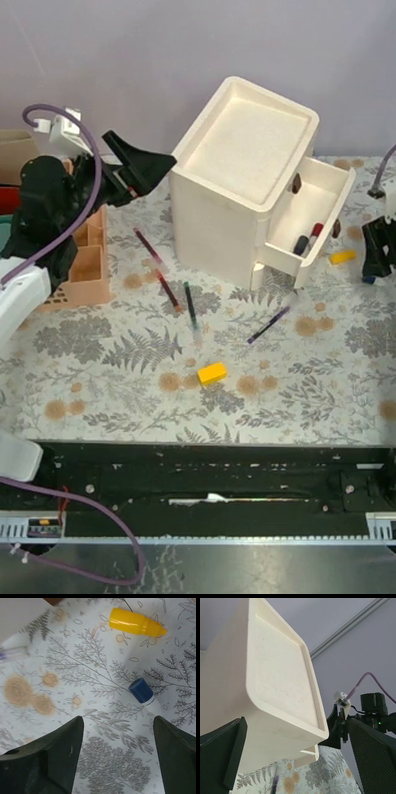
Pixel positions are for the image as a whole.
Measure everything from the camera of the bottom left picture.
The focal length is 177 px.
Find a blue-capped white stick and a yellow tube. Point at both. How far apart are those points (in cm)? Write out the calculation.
Blue-capped white stick: pixel (141, 690), depth ≈ 19.6 cm
Yellow tube: pixel (136, 623), depth ≈ 17.9 cm
Gap in the image plane ≈ 6.8 cm
Depth gap = 19.6 − 17.9 = 1.7 cm
Distance = √(gap in the image plane² + depth gap²) = √(6.8² + 1.7²) = 7.0 cm
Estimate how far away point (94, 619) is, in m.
0.20
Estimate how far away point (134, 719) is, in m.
0.23
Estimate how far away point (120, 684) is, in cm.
21.9
